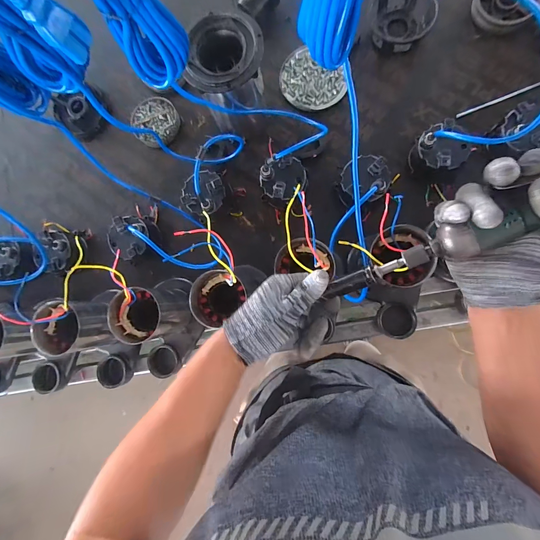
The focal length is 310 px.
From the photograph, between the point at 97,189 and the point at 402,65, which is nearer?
the point at 402,65

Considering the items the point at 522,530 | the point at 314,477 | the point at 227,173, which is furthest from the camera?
the point at 227,173

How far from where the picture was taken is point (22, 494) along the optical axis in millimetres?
1464

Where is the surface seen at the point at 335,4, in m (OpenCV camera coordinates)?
(0.058, -0.236, 0.275)

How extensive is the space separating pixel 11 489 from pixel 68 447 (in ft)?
0.907

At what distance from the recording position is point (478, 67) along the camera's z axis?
2.028ft

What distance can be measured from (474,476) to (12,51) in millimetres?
583

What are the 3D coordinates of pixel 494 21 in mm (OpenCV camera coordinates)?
(447, -495, 616)

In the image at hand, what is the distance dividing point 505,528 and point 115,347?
685mm

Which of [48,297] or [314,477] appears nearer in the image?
[314,477]

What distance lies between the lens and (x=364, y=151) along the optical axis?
2.109 feet

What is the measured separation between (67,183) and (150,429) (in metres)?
0.652

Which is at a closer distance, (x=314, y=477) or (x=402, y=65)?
(x=314, y=477)

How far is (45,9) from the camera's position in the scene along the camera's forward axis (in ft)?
0.691

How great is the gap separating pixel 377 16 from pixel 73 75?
623mm

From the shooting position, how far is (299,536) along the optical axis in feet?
0.691

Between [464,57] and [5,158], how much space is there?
106.0cm

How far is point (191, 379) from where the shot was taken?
33.4 cm

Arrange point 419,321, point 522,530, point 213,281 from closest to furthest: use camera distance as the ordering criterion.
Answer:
point 522,530 → point 213,281 → point 419,321

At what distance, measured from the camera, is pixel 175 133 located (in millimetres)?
689

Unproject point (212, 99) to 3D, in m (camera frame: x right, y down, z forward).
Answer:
(-0.106, -0.313, 0.568)

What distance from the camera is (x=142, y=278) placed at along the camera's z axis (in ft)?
2.168

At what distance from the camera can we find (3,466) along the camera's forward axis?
4.778 feet
